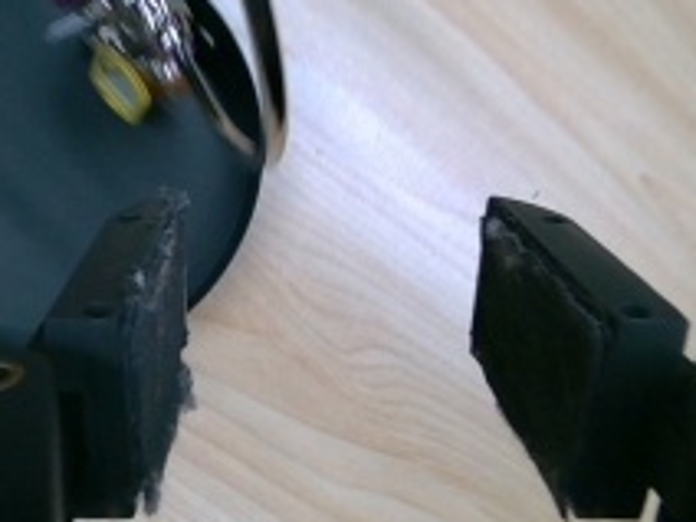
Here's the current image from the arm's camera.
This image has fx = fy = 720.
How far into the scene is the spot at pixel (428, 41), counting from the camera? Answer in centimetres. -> roughly 30.0 cm
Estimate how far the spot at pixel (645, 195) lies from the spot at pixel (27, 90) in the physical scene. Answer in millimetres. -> roughly 263 mm
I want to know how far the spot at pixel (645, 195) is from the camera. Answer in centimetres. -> roughly 32.8 cm
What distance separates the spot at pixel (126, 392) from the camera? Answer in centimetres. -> roughly 7.5 cm
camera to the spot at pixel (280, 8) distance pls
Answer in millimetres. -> roughly 282 mm
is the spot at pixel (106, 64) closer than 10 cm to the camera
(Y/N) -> N
